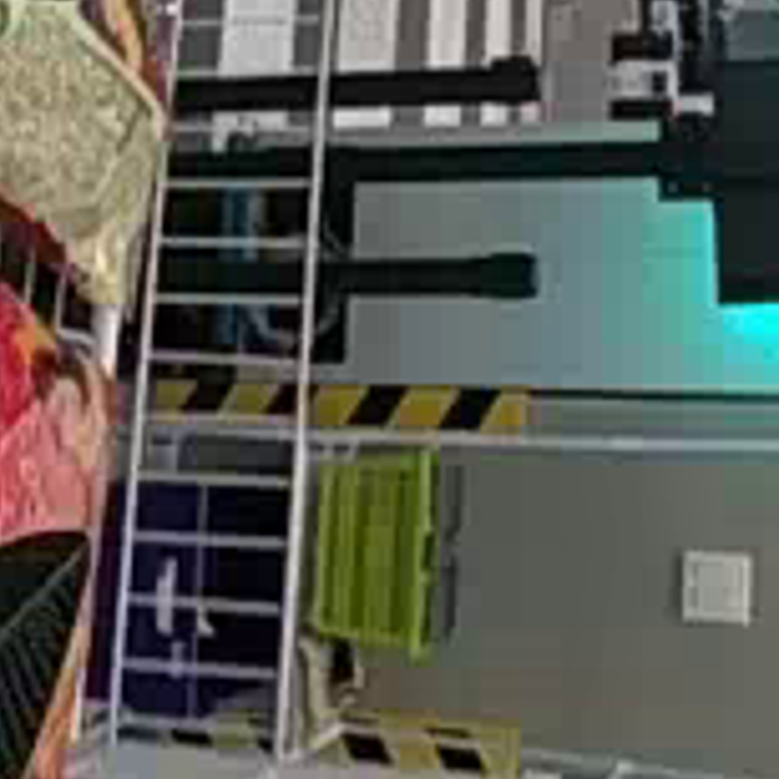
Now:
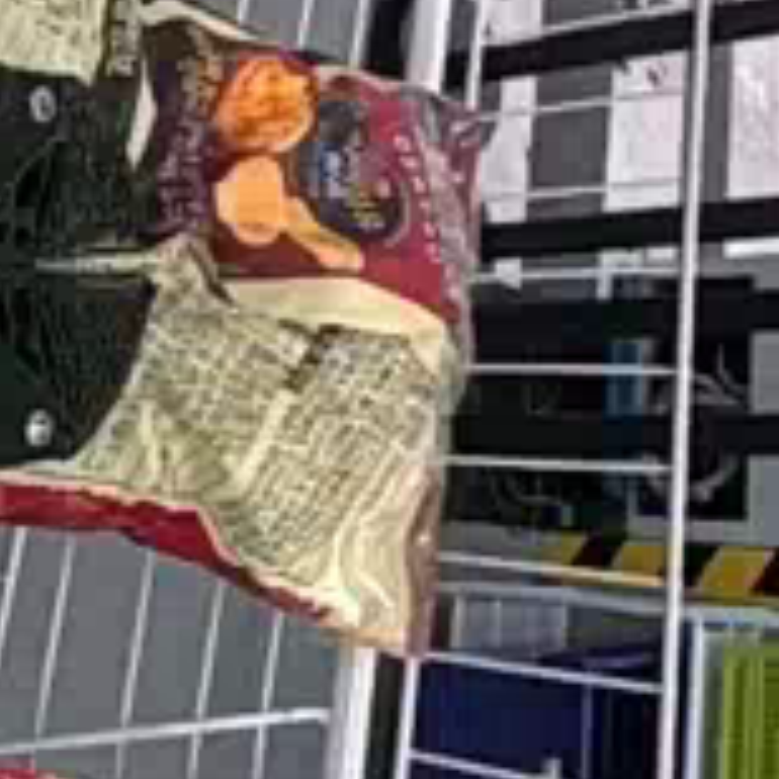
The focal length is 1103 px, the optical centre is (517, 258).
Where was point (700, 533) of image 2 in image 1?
[304, 375]
